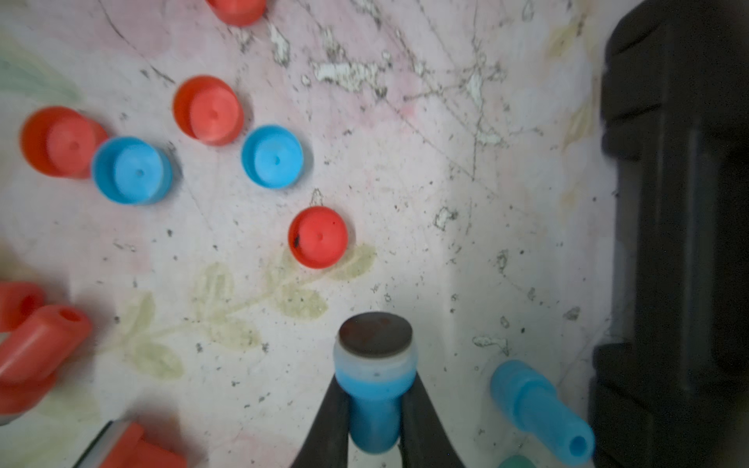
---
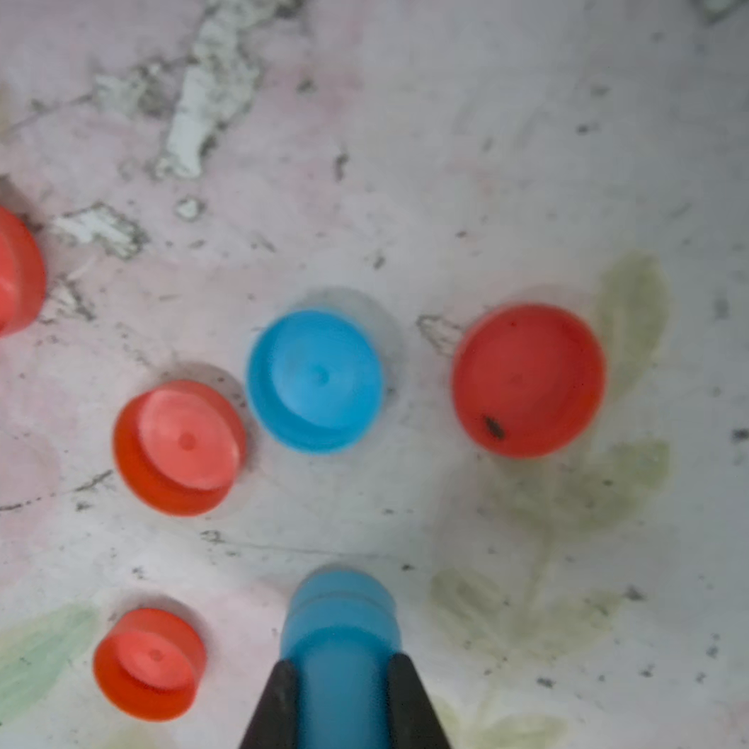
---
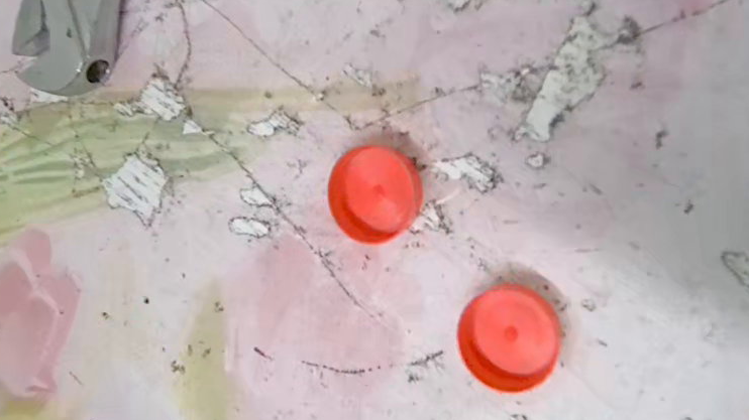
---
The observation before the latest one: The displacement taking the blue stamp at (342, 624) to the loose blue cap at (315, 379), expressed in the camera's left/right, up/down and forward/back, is 0.2 inches left, 1.8 inches up and 0.1 inches forward.
